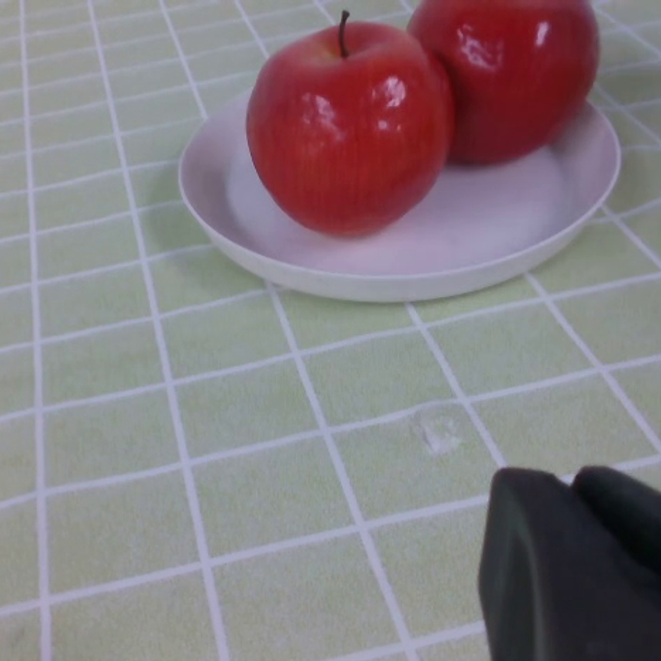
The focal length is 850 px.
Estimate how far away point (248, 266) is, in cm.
34.5
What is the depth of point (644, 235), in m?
0.336
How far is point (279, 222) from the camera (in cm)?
37.6
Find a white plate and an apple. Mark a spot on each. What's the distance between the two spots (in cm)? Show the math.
White plate: pixel (490, 222), depth ≈ 35.3 cm
Apple: pixel (351, 105), depth ≈ 30.2 cm
Offset across the image ≈ 7.3 cm
Depth offset = 35.3 − 30.2 = 5.1 cm
Total distance = √(offset across the image² + depth offset²) = √(7.3² + 5.1²) = 8.9 cm
